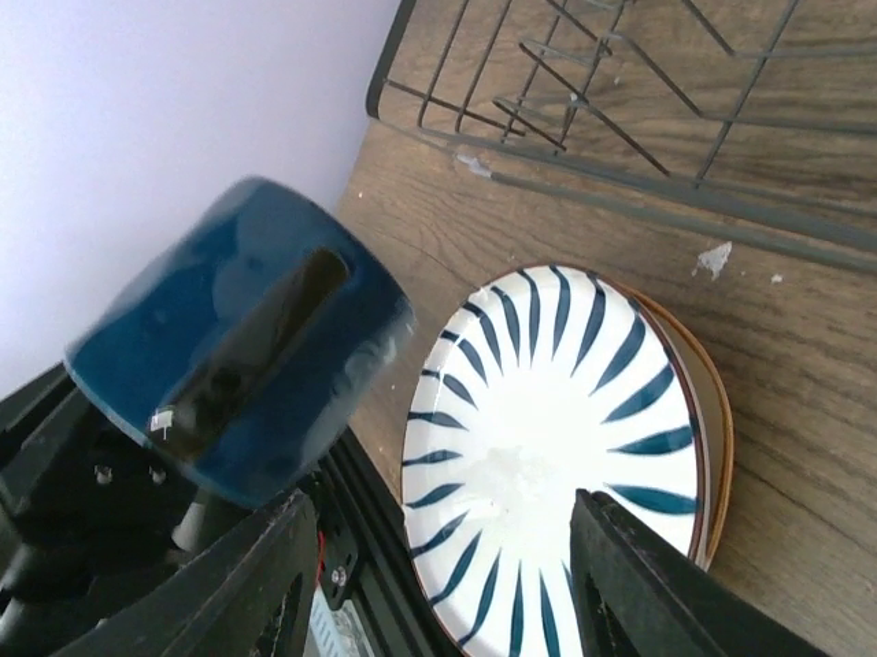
What's the forward offset of the dish rack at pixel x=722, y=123 from the fingertips along the tool axis? Answer in a sentence.
The along-axis distance from the fingertips to the dish rack works out to 21.5 cm.
Under 30 cm from my fingertips to the striped plate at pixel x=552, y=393?
yep
Should you shift left or right to be lined up with the dish rack? Answer in a sentence.
Relative to my fingers, the dish rack is on my right.
